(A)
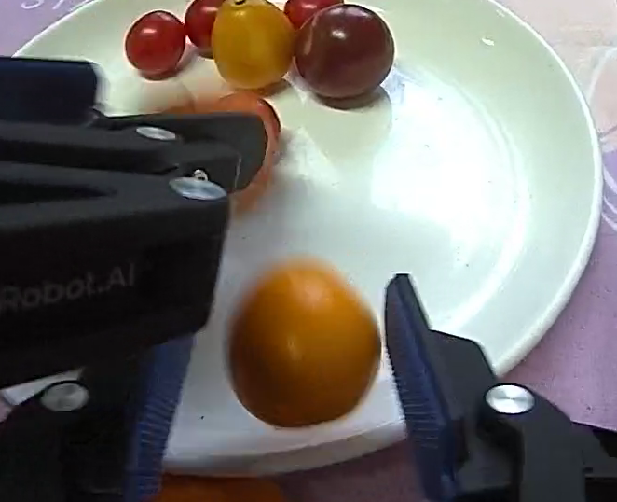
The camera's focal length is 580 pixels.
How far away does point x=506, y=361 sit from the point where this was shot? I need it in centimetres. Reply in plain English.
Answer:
The camera depth at point x=506, y=361 is 13.7 cm.
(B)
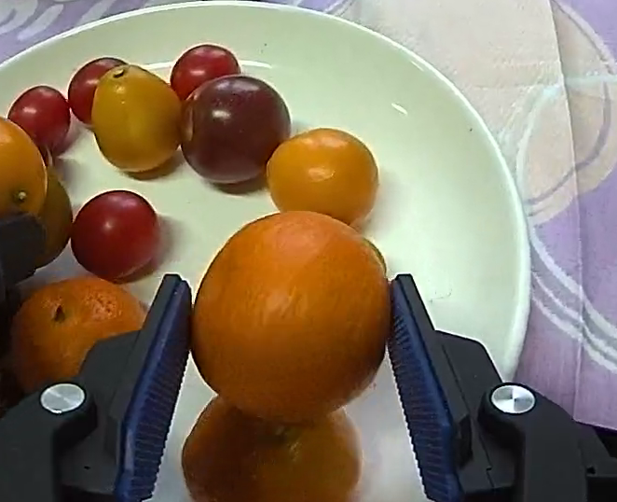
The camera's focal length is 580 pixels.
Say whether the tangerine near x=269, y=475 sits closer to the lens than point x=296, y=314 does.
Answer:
No.
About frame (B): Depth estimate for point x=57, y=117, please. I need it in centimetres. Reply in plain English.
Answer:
Relative to the camera, point x=57, y=117 sits at a depth of 22.4 cm.
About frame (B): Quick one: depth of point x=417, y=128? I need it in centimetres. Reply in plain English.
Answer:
Measured from the camera, point x=417, y=128 is 20.2 cm away.
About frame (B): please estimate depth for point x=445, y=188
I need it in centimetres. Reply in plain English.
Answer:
Point x=445, y=188 sits 18.9 cm from the camera.
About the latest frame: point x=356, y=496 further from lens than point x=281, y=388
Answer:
Yes.
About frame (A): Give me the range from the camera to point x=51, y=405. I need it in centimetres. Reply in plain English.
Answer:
The distance between the lens and point x=51, y=405 is 7.6 cm.
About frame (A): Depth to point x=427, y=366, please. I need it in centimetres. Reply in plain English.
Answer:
Along the camera's viewing axis, point x=427, y=366 is 9.1 cm out.
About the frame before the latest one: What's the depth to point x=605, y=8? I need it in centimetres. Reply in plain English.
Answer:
The estimated depth of point x=605, y=8 from the camera is 24.9 cm.
